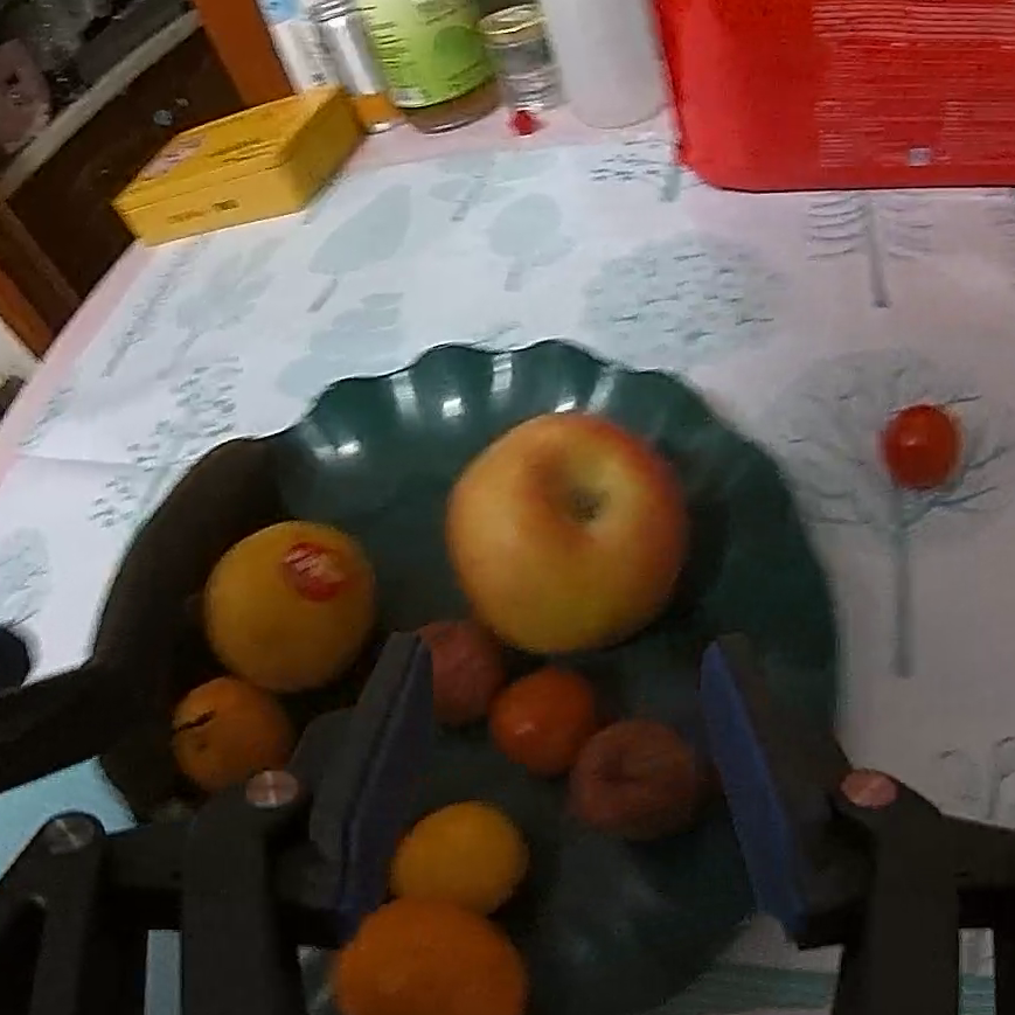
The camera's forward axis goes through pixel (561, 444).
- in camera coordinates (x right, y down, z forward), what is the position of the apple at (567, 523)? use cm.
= (0.0, 1.4, 17.5)
